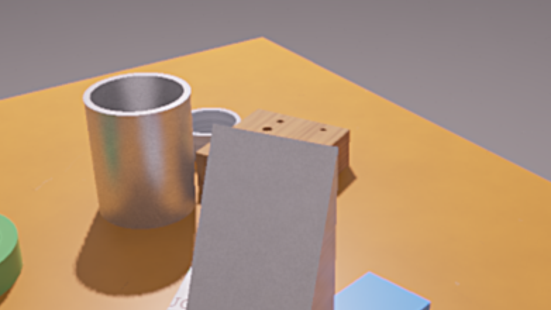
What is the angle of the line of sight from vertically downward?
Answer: 63 degrees
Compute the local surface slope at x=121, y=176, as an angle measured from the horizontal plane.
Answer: 89 degrees
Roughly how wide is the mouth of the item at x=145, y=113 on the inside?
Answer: 7.1 cm
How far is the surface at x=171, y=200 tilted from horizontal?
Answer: 89 degrees
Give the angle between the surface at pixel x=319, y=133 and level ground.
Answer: 1 degree
